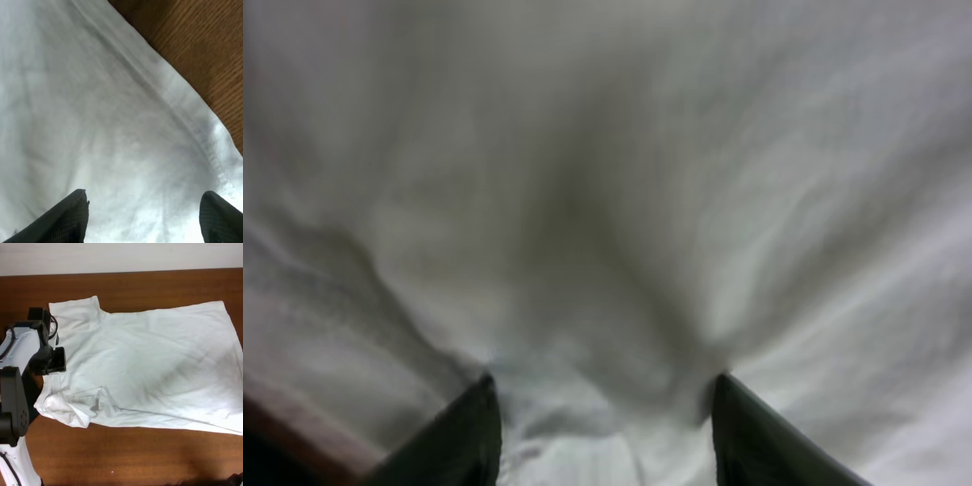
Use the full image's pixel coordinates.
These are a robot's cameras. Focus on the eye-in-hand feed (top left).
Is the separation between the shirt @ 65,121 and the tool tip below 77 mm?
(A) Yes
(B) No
(B)

